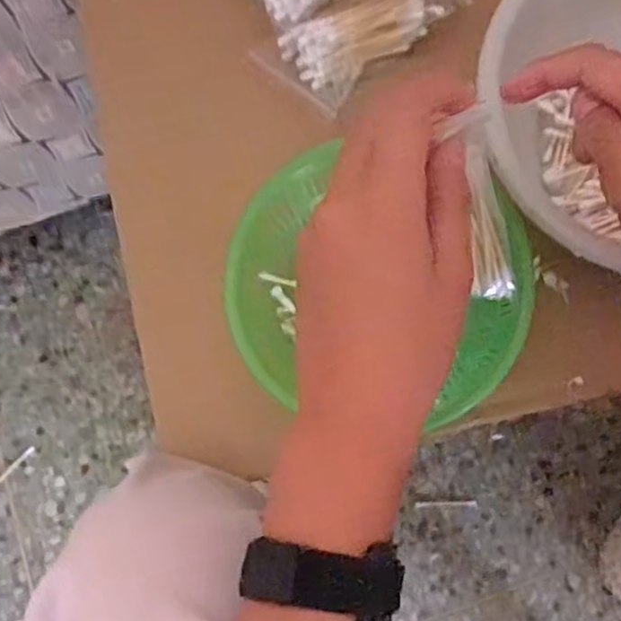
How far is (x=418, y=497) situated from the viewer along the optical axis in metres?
0.808

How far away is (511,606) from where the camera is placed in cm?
74.5

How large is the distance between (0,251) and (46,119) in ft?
0.902

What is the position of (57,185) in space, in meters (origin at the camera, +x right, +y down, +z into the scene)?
(-0.264, -0.123, 0.888)

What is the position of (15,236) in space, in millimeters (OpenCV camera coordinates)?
(-361, -78, 1028)

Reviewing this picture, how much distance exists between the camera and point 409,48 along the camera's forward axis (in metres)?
0.472

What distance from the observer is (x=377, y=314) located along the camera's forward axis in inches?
11.37

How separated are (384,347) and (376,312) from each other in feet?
0.046

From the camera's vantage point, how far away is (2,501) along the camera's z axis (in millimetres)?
898

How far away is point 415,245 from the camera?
28.5cm

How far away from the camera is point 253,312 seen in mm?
400

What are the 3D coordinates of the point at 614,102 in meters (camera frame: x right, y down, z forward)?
(0.128, -0.084, 0.304)

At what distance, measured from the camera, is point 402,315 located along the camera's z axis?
28.7 centimetres

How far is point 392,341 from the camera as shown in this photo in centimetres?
28.8
